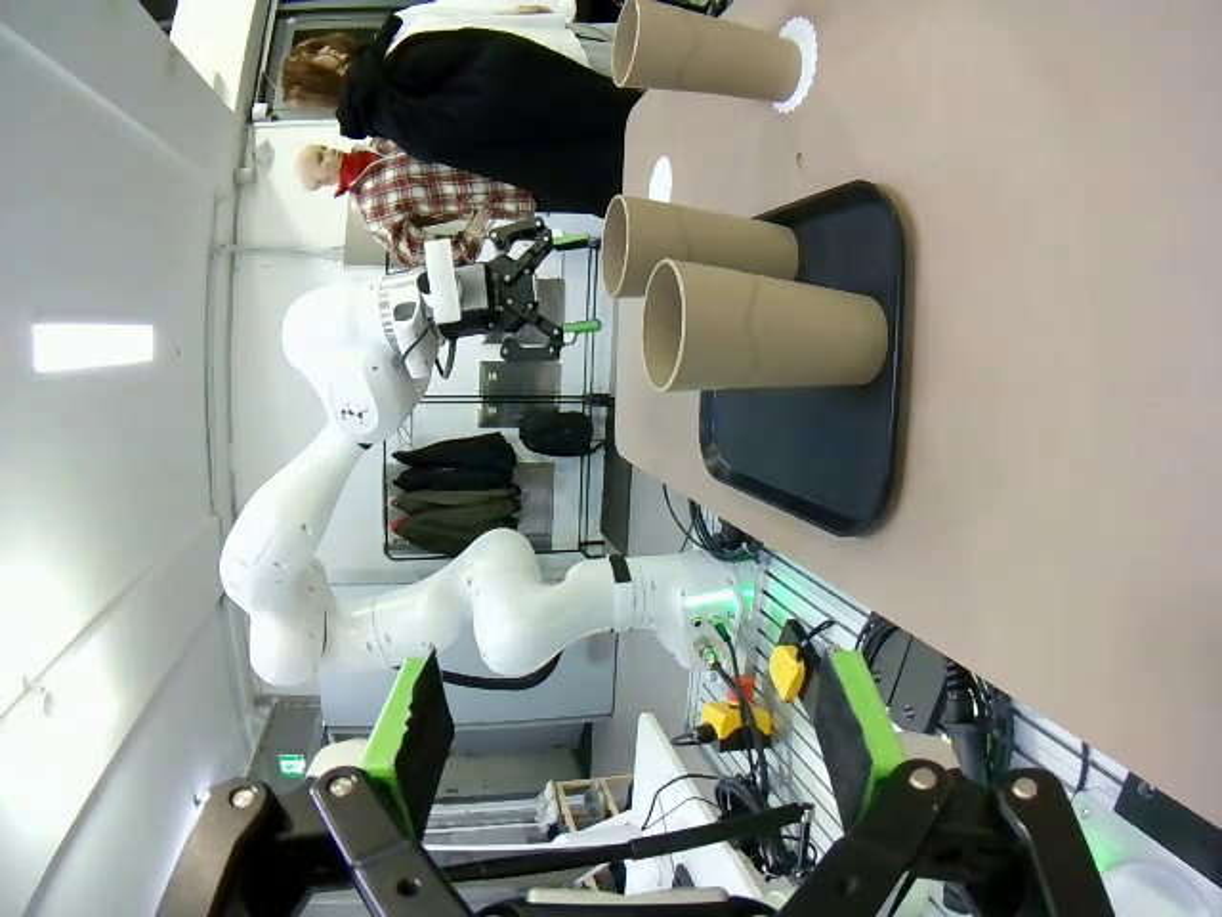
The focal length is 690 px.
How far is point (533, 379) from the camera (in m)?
4.184
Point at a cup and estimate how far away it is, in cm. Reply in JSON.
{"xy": [722, 329], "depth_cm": 40.8}
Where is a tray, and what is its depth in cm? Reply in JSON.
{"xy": [808, 449], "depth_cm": 56.4}
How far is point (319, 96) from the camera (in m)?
1.772
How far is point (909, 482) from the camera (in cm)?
43.8
